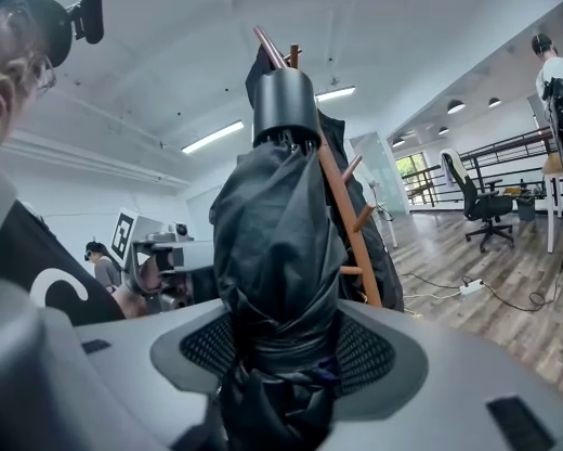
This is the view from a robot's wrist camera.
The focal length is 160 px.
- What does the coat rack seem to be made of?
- Reddish-brown wood.
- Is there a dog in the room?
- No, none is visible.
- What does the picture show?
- A gripper holds a folded black umbrella in front of a wooden coat rack, in a bright room with people and an office chair.
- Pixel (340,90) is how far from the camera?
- 95.5 inches
